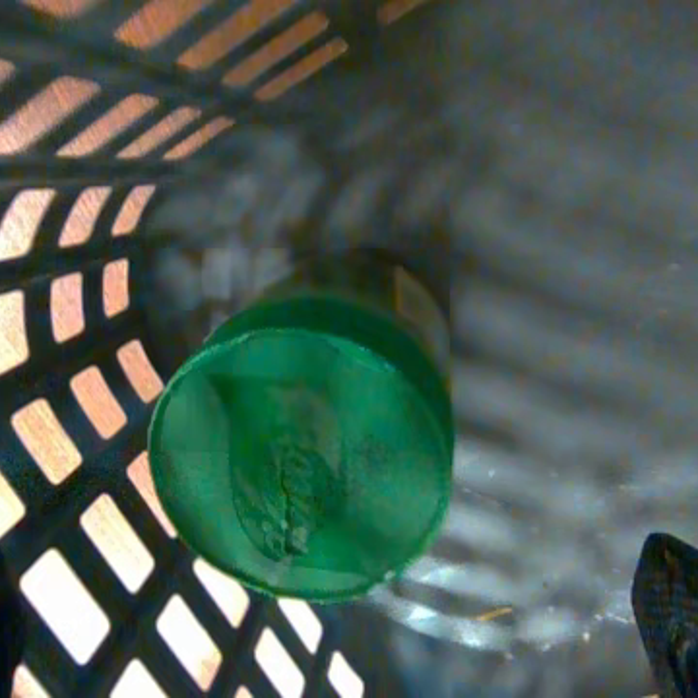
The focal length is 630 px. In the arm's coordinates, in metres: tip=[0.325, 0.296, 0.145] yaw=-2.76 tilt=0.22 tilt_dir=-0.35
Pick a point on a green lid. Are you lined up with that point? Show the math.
Green lid: at (301, 433)
Where the gripper would land: (353, 460)
Gap right in the picture ≈ -0.011 m
Gap up in the picture ≈ 0.004 m
Picture right, in the arm's axes = (cos(yaw), sin(yaw)) = (cos(-2.76), sin(-2.76)) = (-0.928, -0.372)
Picture up, in the arm's axes = (-sin(yaw), cos(yaw)) = (0.372, -0.928)
Move = gap right · picture right + gap up · picture up = -0.011 · (-0.928, -0.372) + 0.004 · (0.372, -0.928) = (0.012, 0.000) m
Goal = tip + move = (0.325, 0.296) + (0.012, 0.000) = (0.337, 0.296) m
Distance to move = √(0.012² + 0.000²) = 0.012 m
Lined up (within 0.02 m)? 0.012 < 0.02, so yes
